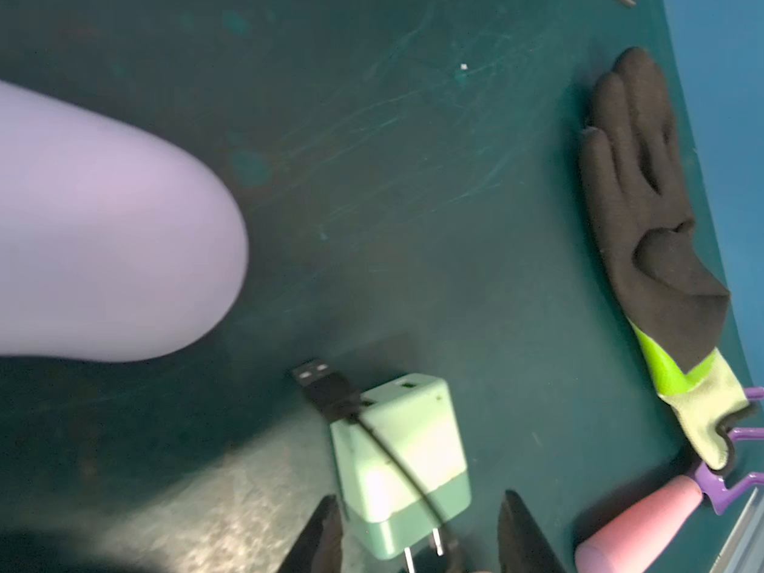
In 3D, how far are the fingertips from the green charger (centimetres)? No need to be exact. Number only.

5

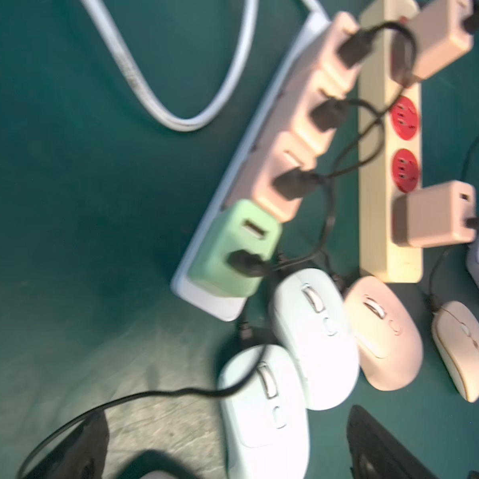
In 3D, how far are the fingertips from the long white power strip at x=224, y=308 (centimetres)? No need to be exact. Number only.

7

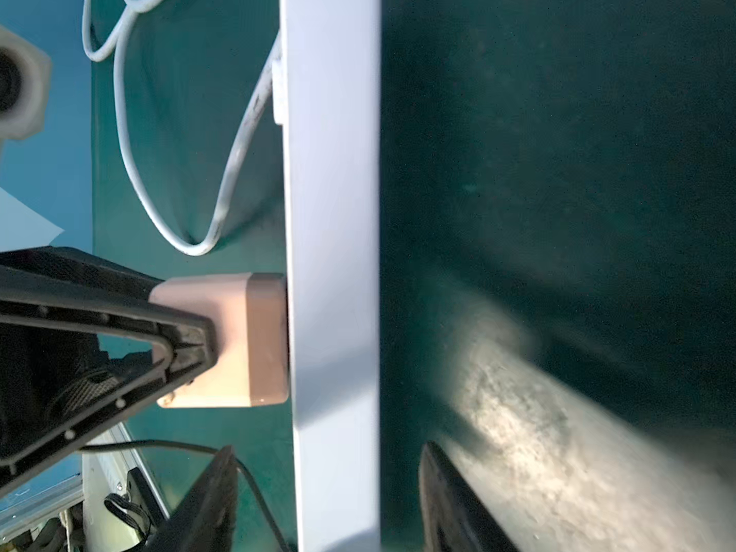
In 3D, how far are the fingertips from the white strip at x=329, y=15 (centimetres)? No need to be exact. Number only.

11

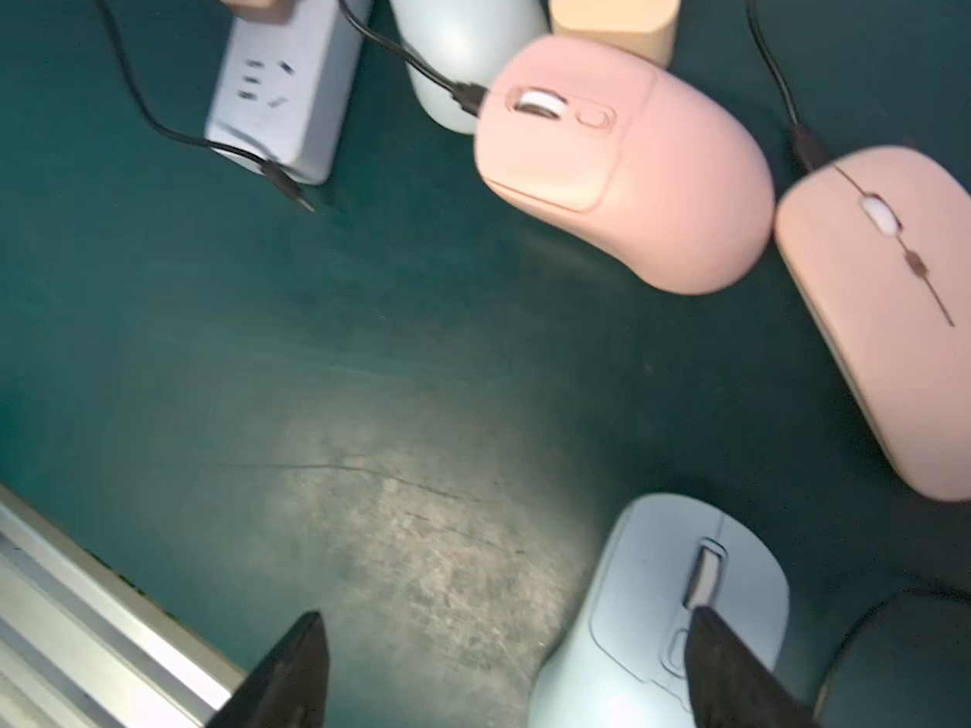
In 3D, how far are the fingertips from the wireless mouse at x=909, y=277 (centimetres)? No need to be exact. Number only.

17

